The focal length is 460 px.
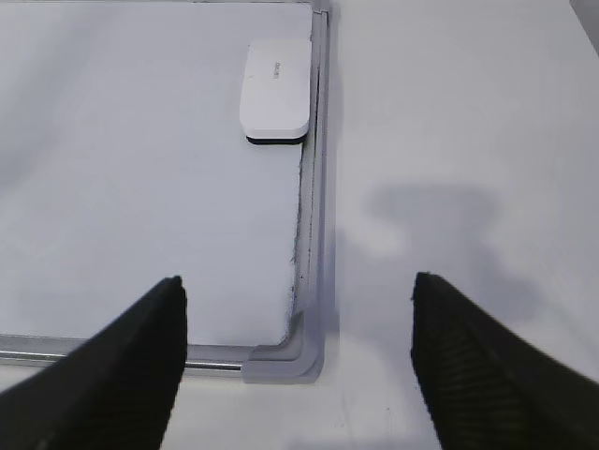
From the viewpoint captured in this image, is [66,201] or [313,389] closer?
[313,389]

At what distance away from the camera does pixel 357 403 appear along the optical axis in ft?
1.037

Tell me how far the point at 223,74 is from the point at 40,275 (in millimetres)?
266

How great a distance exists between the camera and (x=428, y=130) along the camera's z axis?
1.501 ft

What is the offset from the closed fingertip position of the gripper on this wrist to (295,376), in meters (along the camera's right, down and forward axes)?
(-0.003, 0.089, 0.192)

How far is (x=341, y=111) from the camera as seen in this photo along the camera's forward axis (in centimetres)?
47.1

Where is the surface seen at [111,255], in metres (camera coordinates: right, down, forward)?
(-0.154, 0.038, 0.374)

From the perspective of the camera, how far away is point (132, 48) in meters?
0.520

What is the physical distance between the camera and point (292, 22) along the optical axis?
55.1 centimetres

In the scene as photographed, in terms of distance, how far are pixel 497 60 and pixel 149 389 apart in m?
0.533

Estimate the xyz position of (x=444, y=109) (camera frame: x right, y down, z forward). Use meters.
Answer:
(0.147, -0.102, 0.475)

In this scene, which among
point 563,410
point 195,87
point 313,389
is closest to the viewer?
point 563,410

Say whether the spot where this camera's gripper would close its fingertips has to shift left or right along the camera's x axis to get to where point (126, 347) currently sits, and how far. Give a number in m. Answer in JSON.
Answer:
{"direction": "left", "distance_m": 0.031}

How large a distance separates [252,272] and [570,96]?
38.5 centimetres

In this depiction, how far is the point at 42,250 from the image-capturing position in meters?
0.376

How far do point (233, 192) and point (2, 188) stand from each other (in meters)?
0.204

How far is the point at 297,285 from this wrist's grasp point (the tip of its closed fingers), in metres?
0.239

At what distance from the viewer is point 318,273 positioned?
1.209ft

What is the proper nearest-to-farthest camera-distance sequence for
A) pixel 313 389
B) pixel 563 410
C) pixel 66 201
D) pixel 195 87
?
1. pixel 563 410
2. pixel 313 389
3. pixel 66 201
4. pixel 195 87

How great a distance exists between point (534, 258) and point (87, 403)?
383 mm

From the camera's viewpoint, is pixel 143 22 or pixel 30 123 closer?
pixel 30 123

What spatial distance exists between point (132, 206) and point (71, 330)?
11.2 centimetres

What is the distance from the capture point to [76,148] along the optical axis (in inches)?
17.20

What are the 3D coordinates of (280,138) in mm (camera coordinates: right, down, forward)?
(-20, -66, 437)

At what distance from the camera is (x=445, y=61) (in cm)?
51.7

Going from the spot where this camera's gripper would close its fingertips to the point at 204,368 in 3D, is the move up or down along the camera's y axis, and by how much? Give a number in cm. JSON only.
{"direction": "down", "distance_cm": 8.3}

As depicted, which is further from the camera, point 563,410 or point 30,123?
point 30,123
